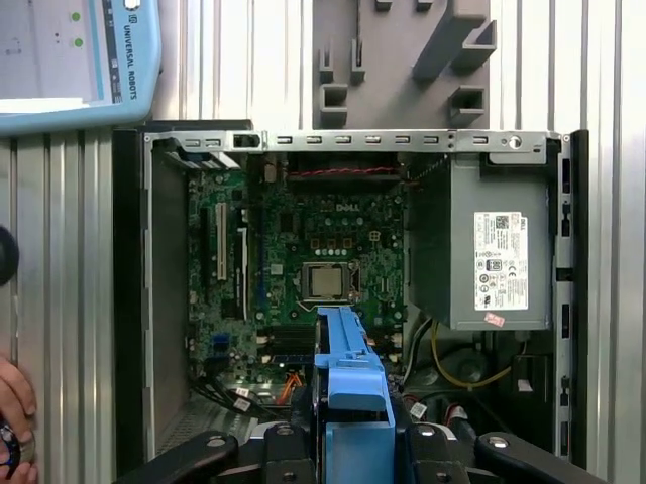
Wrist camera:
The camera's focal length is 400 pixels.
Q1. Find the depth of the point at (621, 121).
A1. It's about 47 cm away.

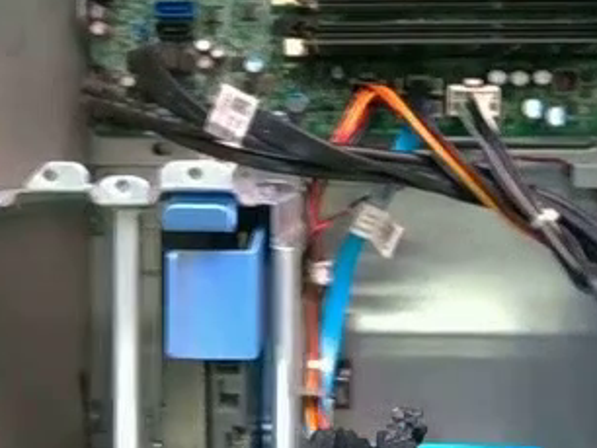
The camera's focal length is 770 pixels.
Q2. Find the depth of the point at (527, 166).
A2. It's about 32 cm away.

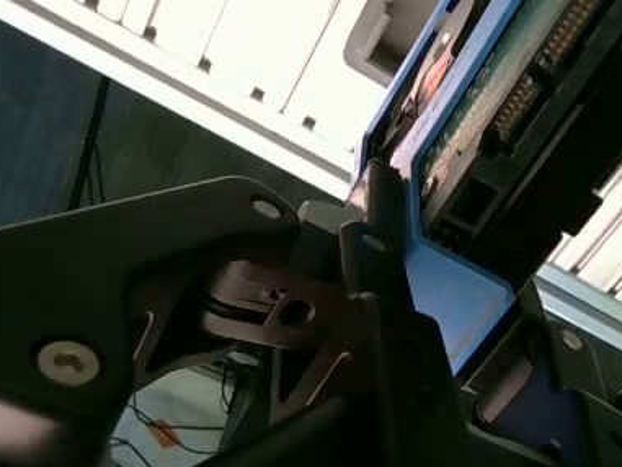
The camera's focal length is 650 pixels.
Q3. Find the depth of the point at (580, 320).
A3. It's about 51 cm away.

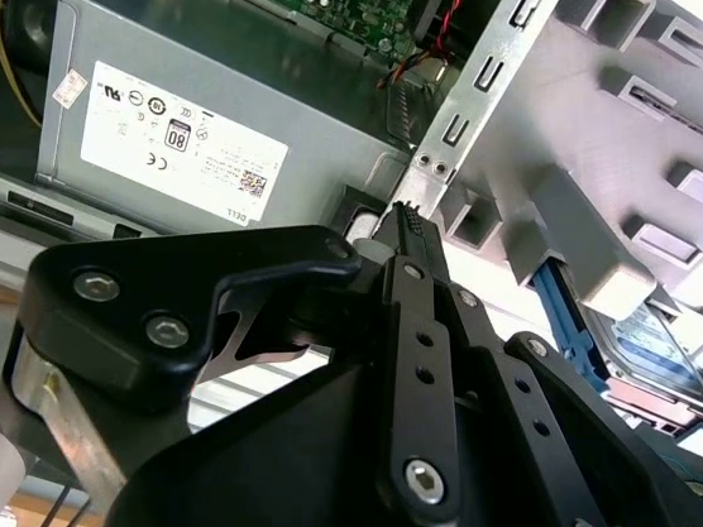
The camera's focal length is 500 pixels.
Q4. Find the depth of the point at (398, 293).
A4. It's about 11 cm away.

